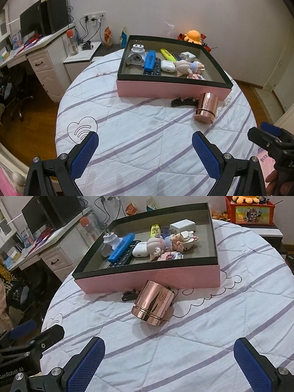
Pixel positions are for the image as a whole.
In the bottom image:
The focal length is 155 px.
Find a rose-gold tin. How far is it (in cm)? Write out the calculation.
Pixel: (154, 302)
Edges: (143, 320), (162, 285)
Apparent span = sqrt((162 - 143)^2 + (320 - 285)^2) = 40 px
Physical span: about 5.2 cm
Distance = focal length * physical span / apparent span = 155 * 5.2 / 40 = 20.1 cm
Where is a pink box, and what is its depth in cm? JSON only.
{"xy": [171, 276], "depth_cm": 23.4}
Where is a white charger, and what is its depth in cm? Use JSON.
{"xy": [182, 225], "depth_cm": 33.2}
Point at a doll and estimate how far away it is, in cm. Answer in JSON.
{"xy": [168, 243], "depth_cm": 28.0}
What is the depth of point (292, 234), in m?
1.009
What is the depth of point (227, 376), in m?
0.151
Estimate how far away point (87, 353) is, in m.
0.083
